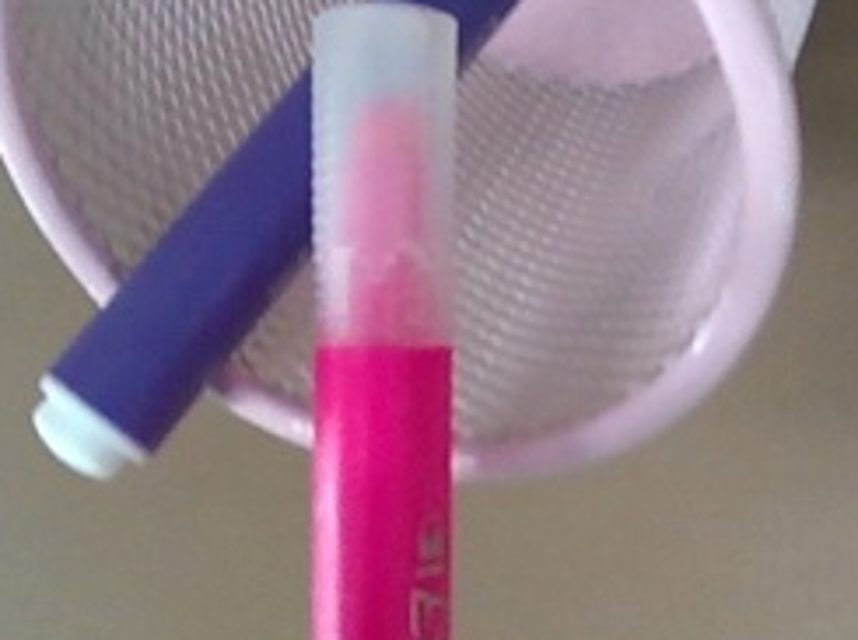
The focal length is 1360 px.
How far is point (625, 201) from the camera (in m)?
0.182
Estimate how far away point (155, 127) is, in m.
0.174
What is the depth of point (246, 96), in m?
0.187
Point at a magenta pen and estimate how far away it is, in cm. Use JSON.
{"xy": [383, 71], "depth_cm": 13.4}
